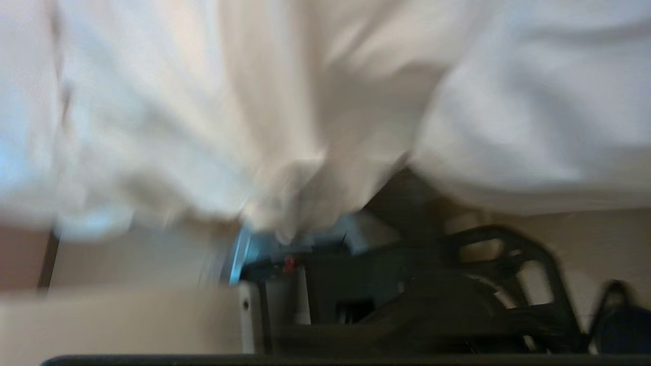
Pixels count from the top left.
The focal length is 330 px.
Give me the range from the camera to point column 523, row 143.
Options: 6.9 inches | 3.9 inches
6.9 inches
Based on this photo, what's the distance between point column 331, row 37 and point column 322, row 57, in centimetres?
1.3 centimetres
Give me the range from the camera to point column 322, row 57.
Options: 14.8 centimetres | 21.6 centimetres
21.6 centimetres
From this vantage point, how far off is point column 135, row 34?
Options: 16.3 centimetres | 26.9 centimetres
26.9 centimetres
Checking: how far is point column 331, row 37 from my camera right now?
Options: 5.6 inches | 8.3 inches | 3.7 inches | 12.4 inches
8.3 inches
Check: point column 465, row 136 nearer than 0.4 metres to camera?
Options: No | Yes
Yes
